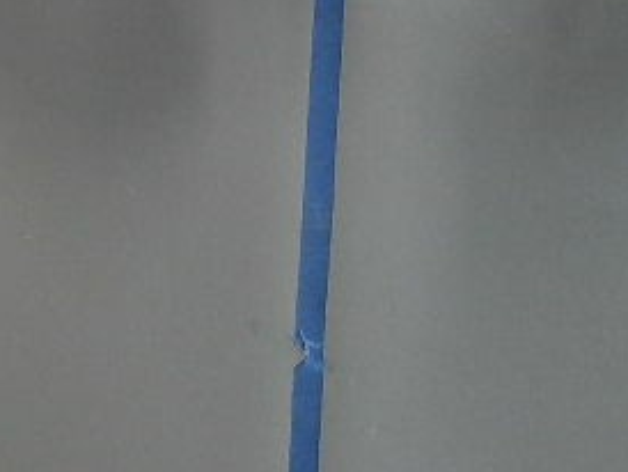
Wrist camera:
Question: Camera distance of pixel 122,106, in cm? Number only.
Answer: 34.2

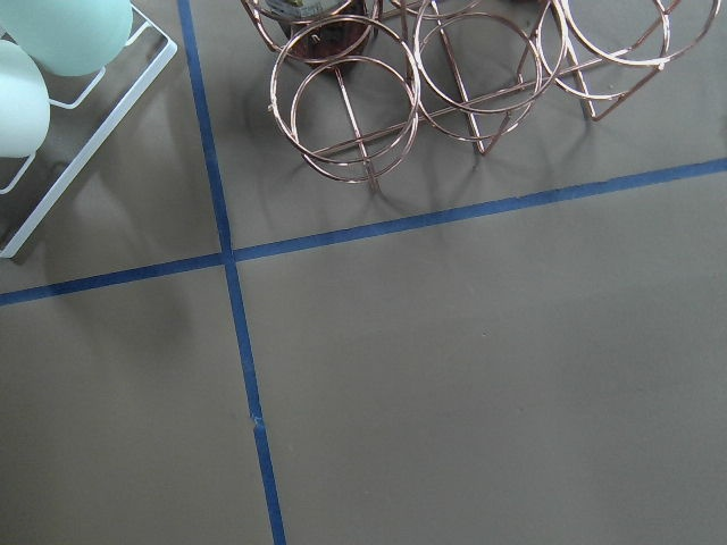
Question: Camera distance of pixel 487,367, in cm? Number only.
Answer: 41.1

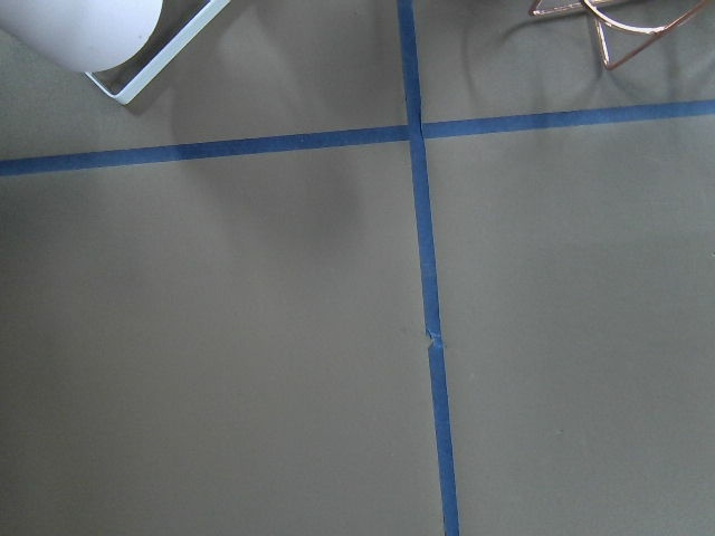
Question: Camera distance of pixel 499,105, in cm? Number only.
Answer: 33.5

